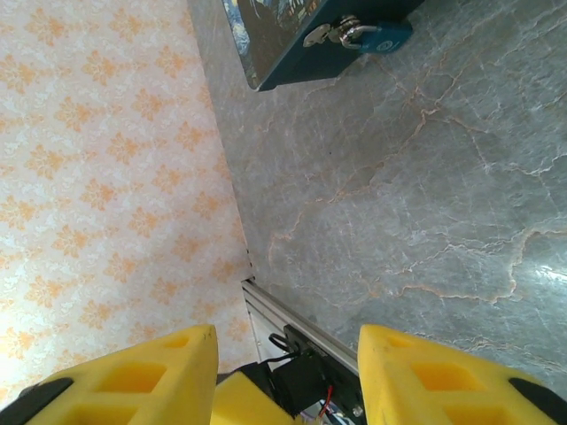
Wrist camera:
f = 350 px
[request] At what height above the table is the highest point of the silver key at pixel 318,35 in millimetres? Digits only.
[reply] 68
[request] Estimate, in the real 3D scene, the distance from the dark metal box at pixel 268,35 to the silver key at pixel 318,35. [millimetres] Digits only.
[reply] 41
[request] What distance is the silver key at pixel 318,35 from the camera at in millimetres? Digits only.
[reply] 199
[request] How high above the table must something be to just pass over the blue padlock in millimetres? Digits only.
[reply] 40
